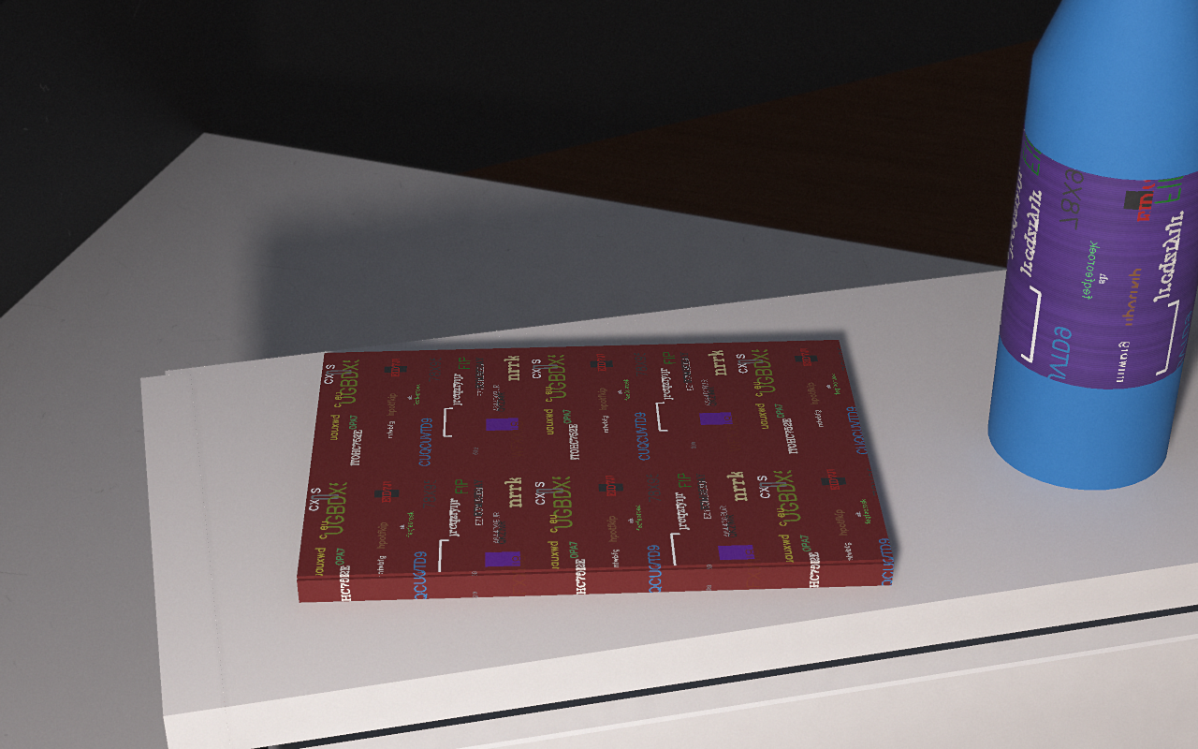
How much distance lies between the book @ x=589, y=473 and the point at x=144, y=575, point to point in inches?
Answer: 19.5 inches
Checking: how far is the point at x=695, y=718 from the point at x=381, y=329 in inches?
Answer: 28.0 inches
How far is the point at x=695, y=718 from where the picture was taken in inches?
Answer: 24.8 inches
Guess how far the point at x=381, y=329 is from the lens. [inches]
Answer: 51.6 inches
